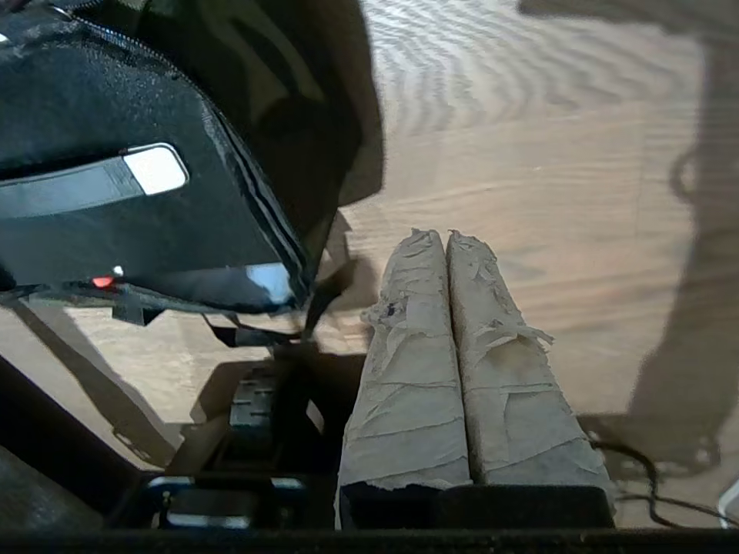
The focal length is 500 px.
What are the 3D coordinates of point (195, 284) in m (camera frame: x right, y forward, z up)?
(-0.125, 0.363, -0.005)

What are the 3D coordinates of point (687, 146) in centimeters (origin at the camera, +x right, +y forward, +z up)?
(24.1, 35.9, 9.9)

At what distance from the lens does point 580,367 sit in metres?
0.550

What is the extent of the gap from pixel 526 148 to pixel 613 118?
6.7 centimetres

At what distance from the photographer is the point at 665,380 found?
0.537 metres

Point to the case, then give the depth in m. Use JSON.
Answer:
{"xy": [60, 108], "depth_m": 0.273}

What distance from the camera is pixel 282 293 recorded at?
34.4cm

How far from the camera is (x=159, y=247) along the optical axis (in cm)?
33.5

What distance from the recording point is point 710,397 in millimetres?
540

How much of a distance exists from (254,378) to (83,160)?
36.7 centimetres

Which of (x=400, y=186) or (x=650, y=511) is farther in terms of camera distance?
(x=650, y=511)

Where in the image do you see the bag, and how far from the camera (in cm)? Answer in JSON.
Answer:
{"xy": [291, 84], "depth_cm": 28.6}

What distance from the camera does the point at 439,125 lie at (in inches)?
15.43

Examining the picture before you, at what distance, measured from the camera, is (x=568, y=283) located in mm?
471

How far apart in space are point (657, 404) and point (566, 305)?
0.205 meters

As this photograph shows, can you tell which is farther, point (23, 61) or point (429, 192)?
point (429, 192)

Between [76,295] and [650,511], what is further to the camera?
[650,511]

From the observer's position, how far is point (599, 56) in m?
0.332

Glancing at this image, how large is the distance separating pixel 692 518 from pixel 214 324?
30.62 inches
